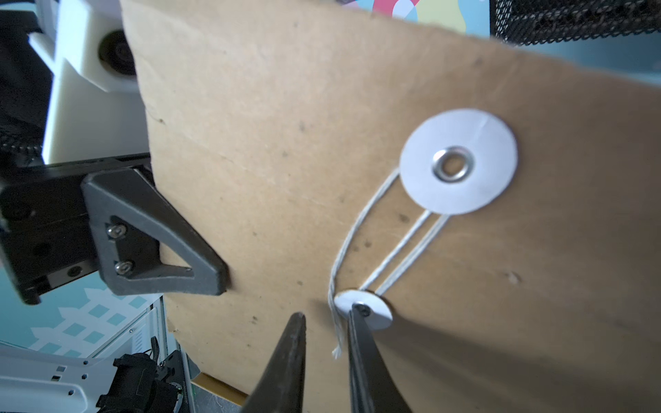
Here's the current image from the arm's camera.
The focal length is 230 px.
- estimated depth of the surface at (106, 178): 0.113 meters
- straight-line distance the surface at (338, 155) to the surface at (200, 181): 0.063 meters
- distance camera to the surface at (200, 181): 0.097 meters
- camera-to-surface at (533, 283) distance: 0.061 meters
